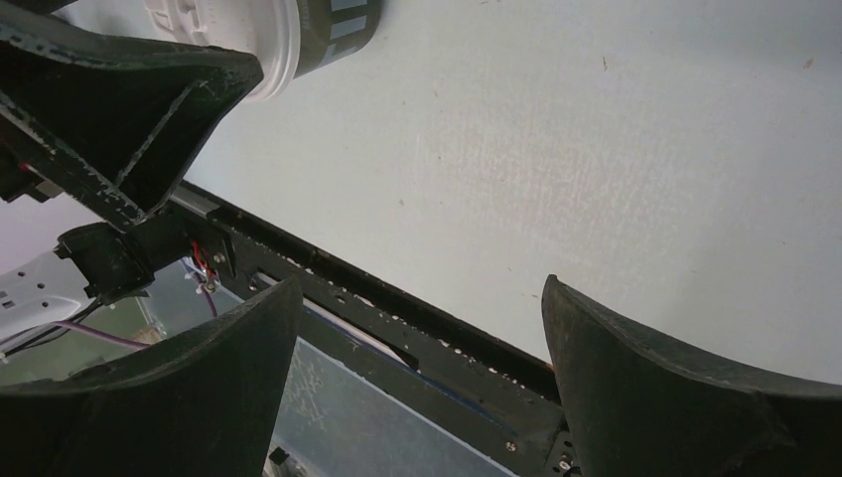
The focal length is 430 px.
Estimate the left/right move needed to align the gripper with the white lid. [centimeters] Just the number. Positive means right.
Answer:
-7.3
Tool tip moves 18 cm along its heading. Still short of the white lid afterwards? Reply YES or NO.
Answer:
NO.
